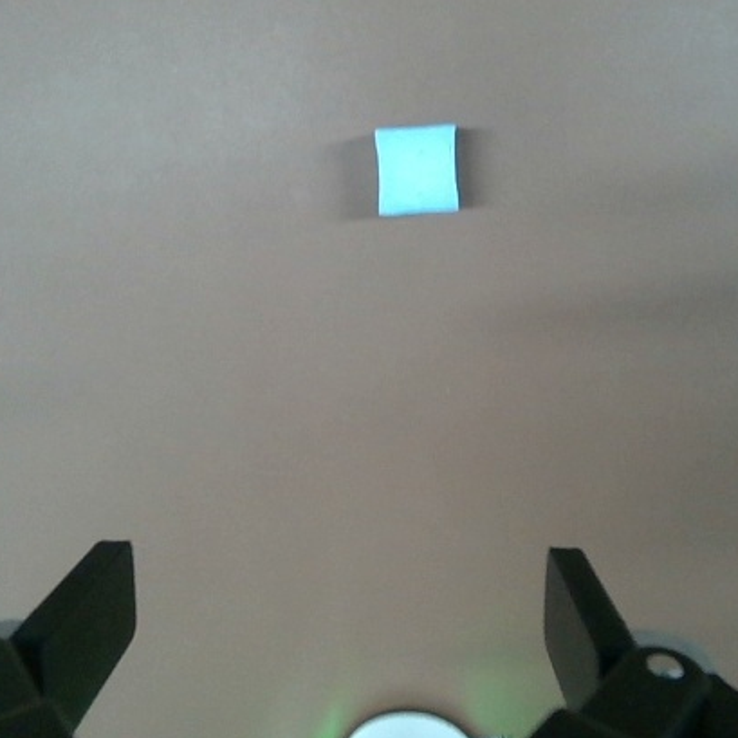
Sideways move to line up with the blue block, please. Use meters. Just the number. Positive means right.
Answer:
0.035
How far is the blue block from where the picture was taken? Use meters. Just the number.
Answer:
0.536
